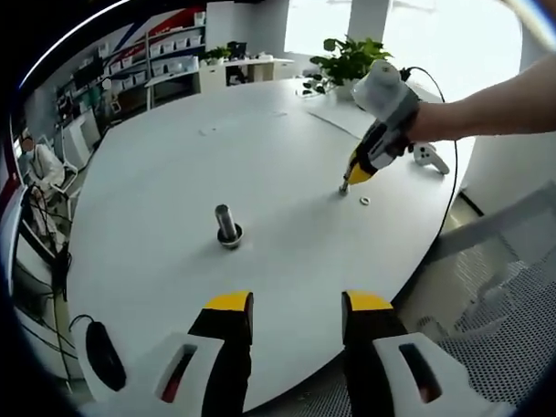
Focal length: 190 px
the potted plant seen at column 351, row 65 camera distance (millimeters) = 645
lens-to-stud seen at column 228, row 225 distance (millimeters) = 241
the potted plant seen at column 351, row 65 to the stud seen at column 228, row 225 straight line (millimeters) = 865
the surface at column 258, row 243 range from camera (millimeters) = 274
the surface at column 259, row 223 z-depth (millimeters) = 298
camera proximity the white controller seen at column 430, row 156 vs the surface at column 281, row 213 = surface at column 281, row 213
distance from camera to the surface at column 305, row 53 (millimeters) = 3018
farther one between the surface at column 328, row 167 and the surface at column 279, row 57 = surface at column 279, row 57
